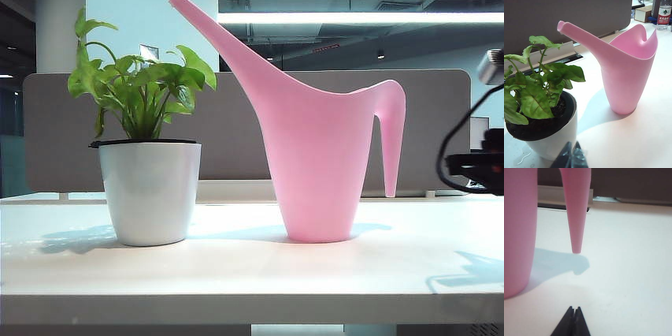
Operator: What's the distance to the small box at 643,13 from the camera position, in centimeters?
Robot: The depth of the small box at 643,13 is 106.2 cm.
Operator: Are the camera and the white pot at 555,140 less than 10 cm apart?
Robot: No
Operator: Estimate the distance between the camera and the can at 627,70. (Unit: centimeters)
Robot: The can at 627,70 is at a depth of 31.8 cm.
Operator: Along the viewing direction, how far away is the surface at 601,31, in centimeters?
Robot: The surface at 601,31 appears at a camera distance of 90.4 cm.
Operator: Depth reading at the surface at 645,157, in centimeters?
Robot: From where the picture was taken, the surface at 645,157 is about 35.5 cm away.
